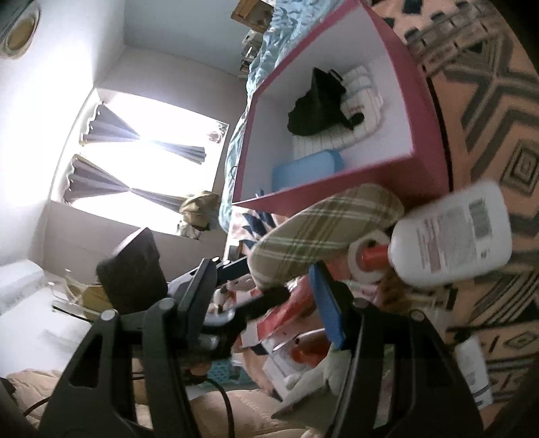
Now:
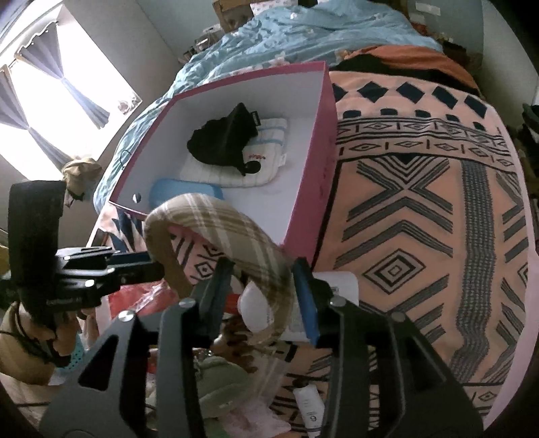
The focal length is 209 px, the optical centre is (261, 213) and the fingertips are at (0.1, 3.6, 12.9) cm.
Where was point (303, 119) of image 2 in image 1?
[377, 58]
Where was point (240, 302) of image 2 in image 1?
[390, 253]
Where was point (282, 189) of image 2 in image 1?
[392, 126]
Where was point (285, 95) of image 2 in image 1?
[347, 45]
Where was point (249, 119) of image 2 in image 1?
[329, 78]
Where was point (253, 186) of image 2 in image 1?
[366, 136]
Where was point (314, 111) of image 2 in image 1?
[380, 45]
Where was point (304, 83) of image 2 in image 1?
[354, 25]
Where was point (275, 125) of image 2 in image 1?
[357, 75]
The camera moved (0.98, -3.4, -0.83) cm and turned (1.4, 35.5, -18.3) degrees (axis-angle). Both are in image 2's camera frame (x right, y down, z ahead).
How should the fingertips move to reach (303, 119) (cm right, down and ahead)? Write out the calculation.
Same point in image 1: (377, 58)
Lens distortion: too large to triangulate
Depth by eye ~ 29.6 cm
Right of the camera ~ 6.5 cm
Down from the camera ~ -14.6 cm
Offset = (right, down, depth) - fingertips = (6.5, -14.6, 29.6) - (0.1, 3.6, 12.9) = (6.4, -18.2, 16.7) cm
Is that point where the fingertips would close? no
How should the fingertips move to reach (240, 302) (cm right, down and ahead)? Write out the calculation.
Same point in image 1: (390, 253)
Lens distortion: noticeable, but triangulation still works here
With the camera's turn undone = (390, 253) rotated by (-1.4, -35.5, 18.3) degrees = (232, 267)
Parallax in y = 267 - 302 = -35 px
Pixels from centre = 267 - 213 = 54 px
Depth = (focal length * move down - pixels from centre * move ahead) / parallax = (209 * (-3.4) - 54 * (-0.83)) / (-35) = (-710.6 - (-44.82)) / (-35) = -665.78 / (-35) = 19.0 cm
Right of the camera ~ -2.0 cm
Down from the camera ~ 8.7 cm
Offset = (right, down, depth) - fingertips = (-2.0, 8.7, 19.0) - (0.1, 3.6, 12.9) = (-2.1, 5.1, 6.1) cm
Is that point where the fingertips would close? no
